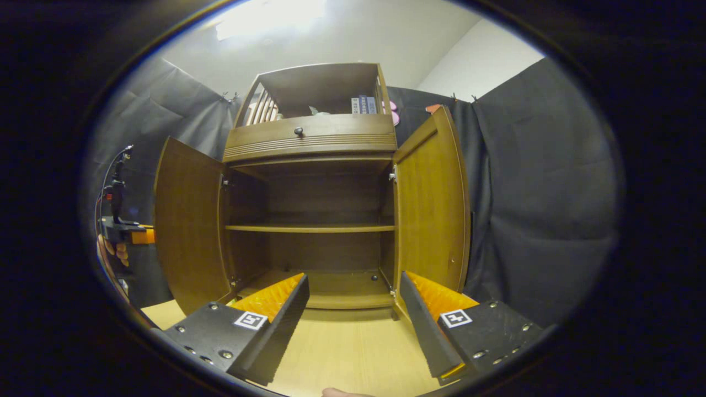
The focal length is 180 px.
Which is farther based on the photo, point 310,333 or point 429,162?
point 310,333

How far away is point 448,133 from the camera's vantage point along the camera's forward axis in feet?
0.692

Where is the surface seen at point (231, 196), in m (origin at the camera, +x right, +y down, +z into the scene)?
(-0.424, -0.026, 0.508)

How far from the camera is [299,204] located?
2.578 ft

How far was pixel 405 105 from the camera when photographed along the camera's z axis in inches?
38.47

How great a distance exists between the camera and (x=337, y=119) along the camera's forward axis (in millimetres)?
491

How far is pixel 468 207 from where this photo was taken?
0.634ft

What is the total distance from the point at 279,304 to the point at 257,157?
1.719ft

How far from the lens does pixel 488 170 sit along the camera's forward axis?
3.521 feet

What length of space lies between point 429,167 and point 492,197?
1.164 meters

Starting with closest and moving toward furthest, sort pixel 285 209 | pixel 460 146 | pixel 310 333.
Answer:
1. pixel 460 146
2. pixel 310 333
3. pixel 285 209

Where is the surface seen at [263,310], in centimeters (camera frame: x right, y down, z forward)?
(-5.7, 7.6, 8.1)

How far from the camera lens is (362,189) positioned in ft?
2.661

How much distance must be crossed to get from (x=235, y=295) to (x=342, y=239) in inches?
21.92

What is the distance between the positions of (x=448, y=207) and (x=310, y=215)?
2.140ft

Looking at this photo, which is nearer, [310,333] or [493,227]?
[310,333]

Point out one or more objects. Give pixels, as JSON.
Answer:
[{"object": "wooden table", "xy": [353, 352]}]

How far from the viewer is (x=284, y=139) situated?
1.578 feet
